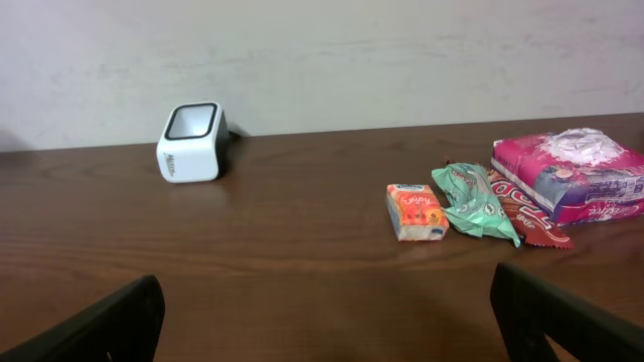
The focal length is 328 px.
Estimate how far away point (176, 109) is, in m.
0.522
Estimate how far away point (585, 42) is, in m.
0.525
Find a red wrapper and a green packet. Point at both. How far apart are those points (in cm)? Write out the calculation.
Red wrapper: at (532, 226), depth ≈ 32.4 cm
Green packet: at (473, 201), depth ≈ 34.7 cm
Gap across the image ≈ 5.5 cm
Depth gap = 34.7 − 32.4 = 2.3 cm
Straight-line distance = √(gap across the image² + depth gap²) = √(5.5² + 2.3²) = 6.0 cm
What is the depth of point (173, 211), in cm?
43.6
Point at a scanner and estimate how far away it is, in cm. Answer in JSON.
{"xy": [189, 142], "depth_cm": 46.5}
